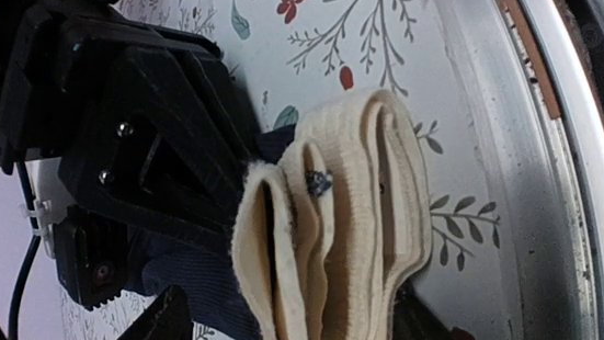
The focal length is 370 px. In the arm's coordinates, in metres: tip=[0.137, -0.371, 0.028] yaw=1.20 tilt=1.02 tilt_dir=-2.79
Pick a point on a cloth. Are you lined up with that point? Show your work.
Cloth: pixel (322, 271)
Spot straight below the gripper: (287, 304)
Gap right in the image ≈ 0.012 m
Gap up in the image ≈ 0.011 m
Image right, in the arm's axes = (cos(yaw), sin(yaw)) = (cos(1.20), sin(1.20)) = (0.362, 0.932)
Image up, in the arm's axes = (-sin(yaw), cos(yaw)) = (-0.932, 0.362)
Move = gap right × image right + gap up × image up = 0.012 × (0.362, 0.932) + 0.011 × (-0.932, 0.362) = (-0.006, 0.015) m
Target = tip + move = (0.137, -0.371) + (-0.006, 0.015) = (0.131, -0.356) m
Distance to move = √((-0.006)² + 0.015²) = 0.016 m
Lined up (within 0.02 m)? 0.016 < 0.02, so yes
